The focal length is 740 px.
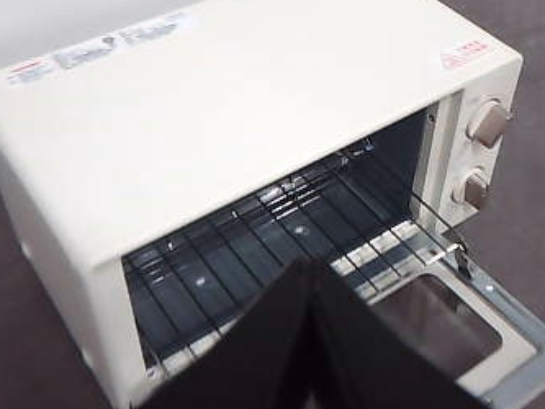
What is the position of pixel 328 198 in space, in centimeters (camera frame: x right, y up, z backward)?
(5.2, 0.5, -69.2)

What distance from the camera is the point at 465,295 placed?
1.986 feet

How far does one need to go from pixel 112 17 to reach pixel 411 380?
753 mm

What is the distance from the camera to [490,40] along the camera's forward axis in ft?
1.843

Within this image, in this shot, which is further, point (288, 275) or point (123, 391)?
point (123, 391)

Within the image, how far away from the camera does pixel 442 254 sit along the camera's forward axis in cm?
62.4

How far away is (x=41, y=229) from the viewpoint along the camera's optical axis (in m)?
0.486

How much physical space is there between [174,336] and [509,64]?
330 mm

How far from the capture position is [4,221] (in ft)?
2.362

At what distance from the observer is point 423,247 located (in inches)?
25.00

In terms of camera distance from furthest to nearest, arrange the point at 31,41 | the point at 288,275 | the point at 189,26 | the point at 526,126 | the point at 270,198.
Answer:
the point at 526,126, the point at 31,41, the point at 270,198, the point at 189,26, the point at 288,275

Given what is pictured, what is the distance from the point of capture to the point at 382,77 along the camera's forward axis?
0.531 metres

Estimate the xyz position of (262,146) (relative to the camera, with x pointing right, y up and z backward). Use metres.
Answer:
(-0.006, 0.038, -0.484)

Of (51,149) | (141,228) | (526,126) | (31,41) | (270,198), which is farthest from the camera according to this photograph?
(526,126)

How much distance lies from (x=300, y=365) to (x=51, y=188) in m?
0.377

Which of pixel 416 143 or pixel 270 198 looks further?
pixel 270 198

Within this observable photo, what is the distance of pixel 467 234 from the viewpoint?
2.290 feet

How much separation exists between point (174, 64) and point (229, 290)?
19.3 centimetres

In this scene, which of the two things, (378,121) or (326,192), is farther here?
(326,192)

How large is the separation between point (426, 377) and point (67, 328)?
555 millimetres

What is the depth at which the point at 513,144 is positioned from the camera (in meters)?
0.784

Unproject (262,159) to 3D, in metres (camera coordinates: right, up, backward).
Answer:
(-0.006, 0.029, -0.476)

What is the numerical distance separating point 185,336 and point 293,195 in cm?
17.5
